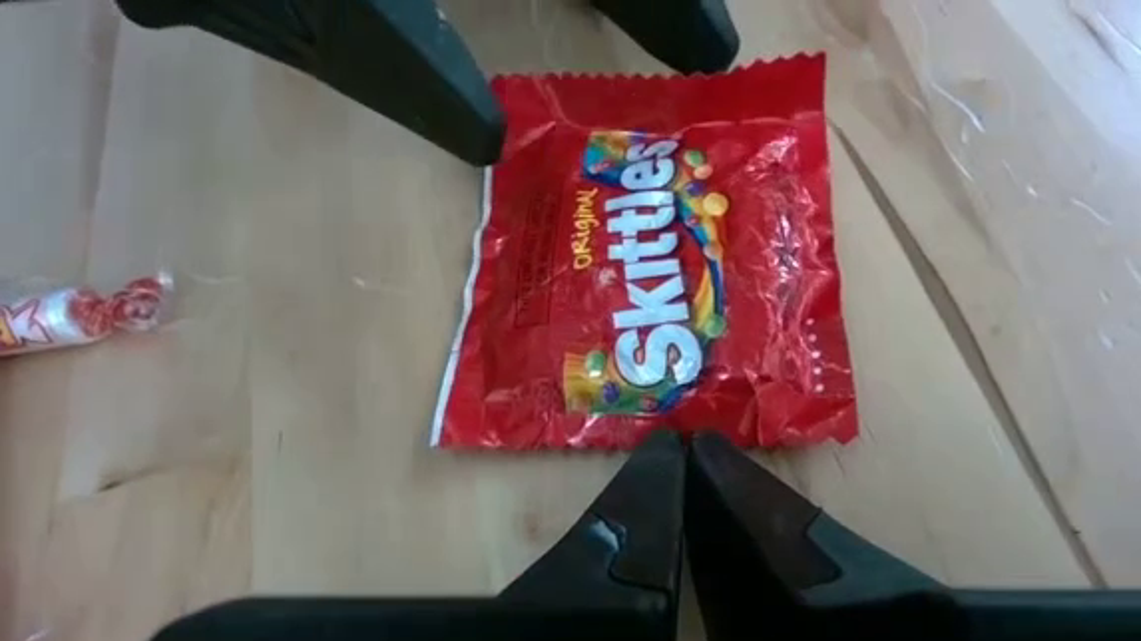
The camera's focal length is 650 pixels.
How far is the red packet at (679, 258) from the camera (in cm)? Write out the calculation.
Actual span ≈ 6.9 cm
Endpoints: (473, 273), (832, 248)
Apparent span = sqrt((832 - 473)^2 + (273 - 248)^2) = 360 px
Distance = focal length * actual span / apparent span = 650 * 6.9 / 360 = 12.5 cm
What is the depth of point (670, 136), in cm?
13.4
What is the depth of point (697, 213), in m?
0.124
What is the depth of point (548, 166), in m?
0.136
